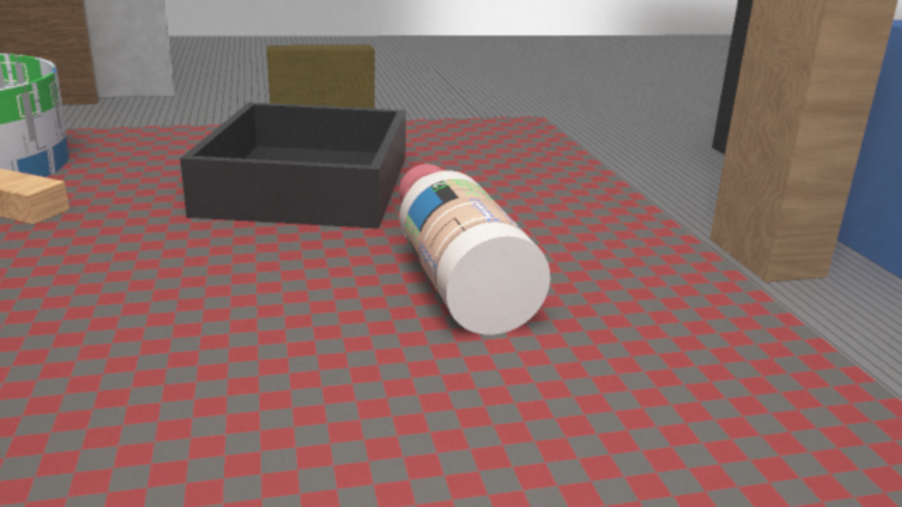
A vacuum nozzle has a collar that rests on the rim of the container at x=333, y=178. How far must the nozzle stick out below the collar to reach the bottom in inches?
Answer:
1.2
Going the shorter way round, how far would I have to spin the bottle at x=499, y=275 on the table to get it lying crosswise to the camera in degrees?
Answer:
73
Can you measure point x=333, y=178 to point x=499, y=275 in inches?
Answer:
5.7
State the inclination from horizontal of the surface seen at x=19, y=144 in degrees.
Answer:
89
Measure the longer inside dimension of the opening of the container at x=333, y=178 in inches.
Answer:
4.8
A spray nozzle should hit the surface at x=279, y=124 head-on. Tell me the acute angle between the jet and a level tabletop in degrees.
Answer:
0
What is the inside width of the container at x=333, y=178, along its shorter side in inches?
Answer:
4.0
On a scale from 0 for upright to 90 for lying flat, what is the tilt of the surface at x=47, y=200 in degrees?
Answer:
0
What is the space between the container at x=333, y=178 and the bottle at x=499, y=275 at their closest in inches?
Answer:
0.4
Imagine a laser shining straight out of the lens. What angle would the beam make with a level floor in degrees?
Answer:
24
